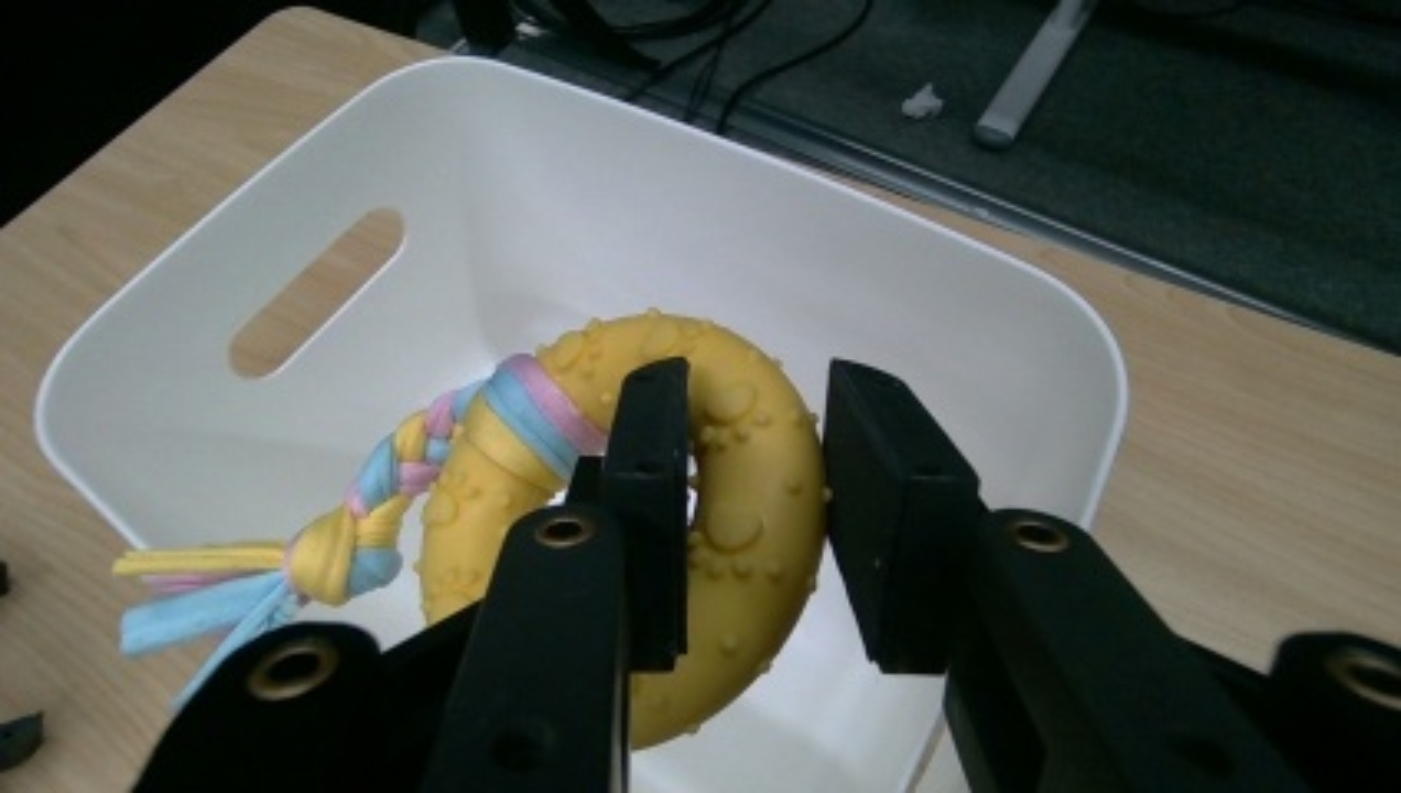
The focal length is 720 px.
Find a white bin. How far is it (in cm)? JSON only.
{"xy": [546, 213], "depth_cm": 30.5}
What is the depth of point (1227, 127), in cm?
121.3
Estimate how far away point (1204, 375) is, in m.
0.328
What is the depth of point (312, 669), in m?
0.060
